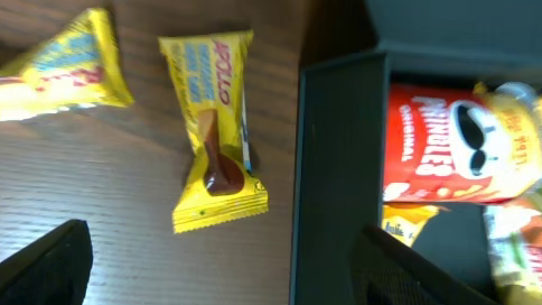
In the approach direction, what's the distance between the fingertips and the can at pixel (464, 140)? Looks like 82 millimeters.
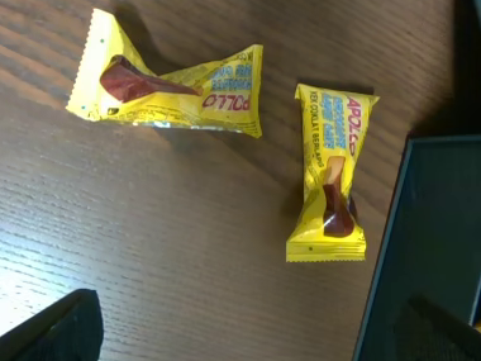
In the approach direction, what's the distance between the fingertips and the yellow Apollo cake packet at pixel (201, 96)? Looks like 133 millimeters.
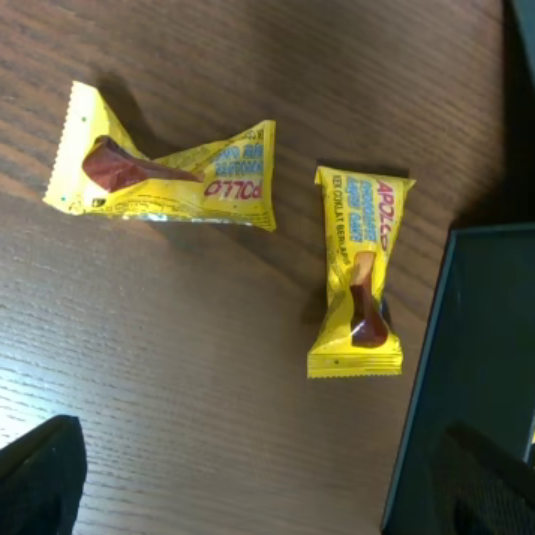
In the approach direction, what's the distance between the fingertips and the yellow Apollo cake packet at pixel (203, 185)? Looks like 134 millimeters.
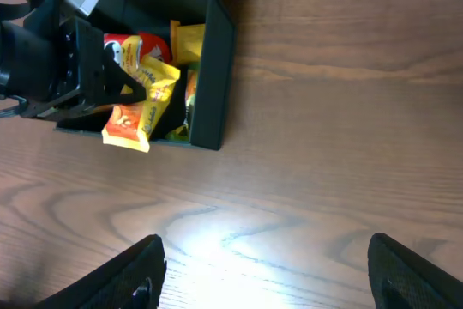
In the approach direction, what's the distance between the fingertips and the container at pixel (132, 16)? Looks like 359 millimeters.
